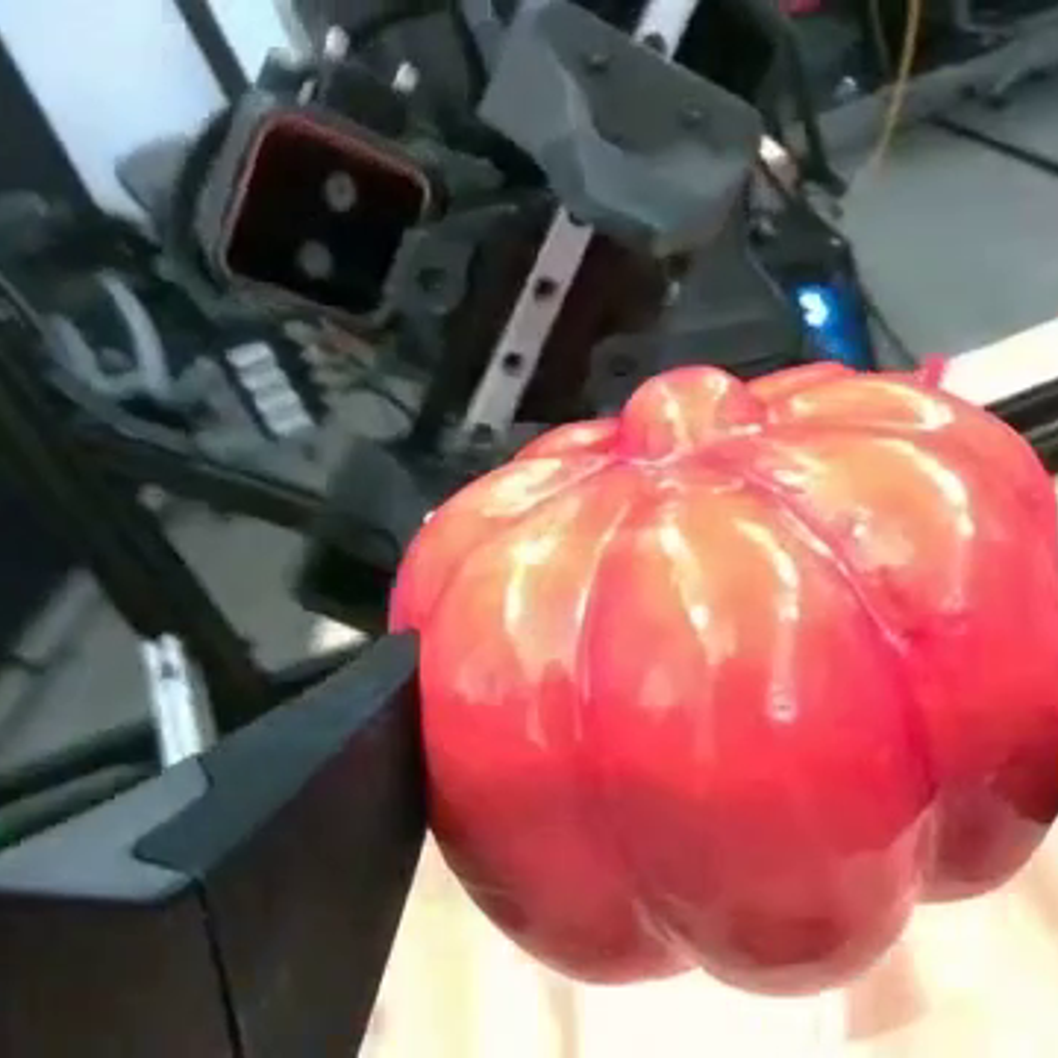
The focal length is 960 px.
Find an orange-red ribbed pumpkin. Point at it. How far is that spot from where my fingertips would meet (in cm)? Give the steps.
Where the fingertips would meet: pixel (766, 684), depth ≈ 10.9 cm
Orange-red ribbed pumpkin: pixel (745, 692), depth ≈ 8.1 cm
Forward = object depth − fingertip depth = 8.1 − 10.9 = -2.8 cm
Right of the fingertips ≈ -0.5 cm
Down from the fingertips ≈ -0.4 cm
Straight-line distance = √(forward² + right² + down²) = √((-2.8)² + (-0.5)² + (-0.4)²) = 2.9 cm
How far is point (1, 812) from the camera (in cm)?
61.4
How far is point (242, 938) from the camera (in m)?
0.063
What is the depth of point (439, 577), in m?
0.104
